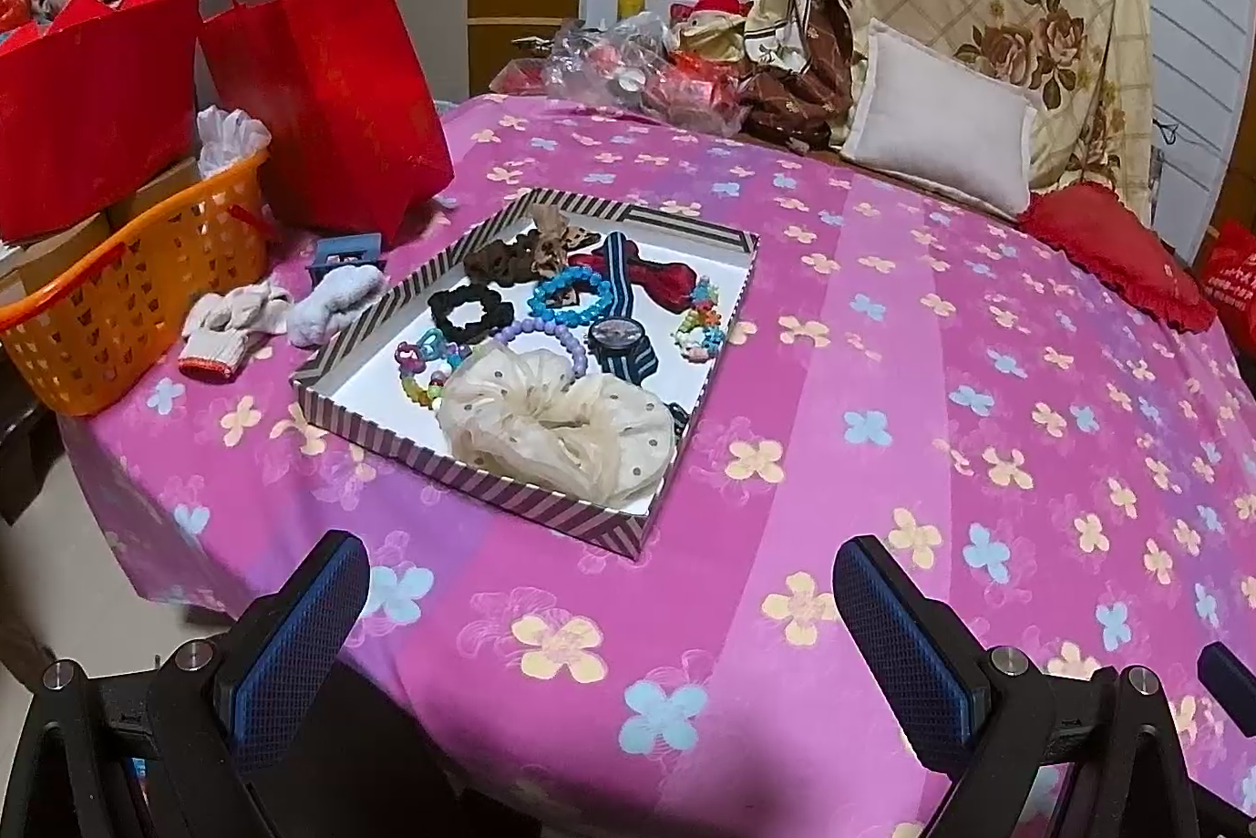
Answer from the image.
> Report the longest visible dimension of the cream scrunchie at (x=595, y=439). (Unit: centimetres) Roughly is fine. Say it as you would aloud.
thirteen centimetres
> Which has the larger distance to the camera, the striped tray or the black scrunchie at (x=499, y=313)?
the black scrunchie
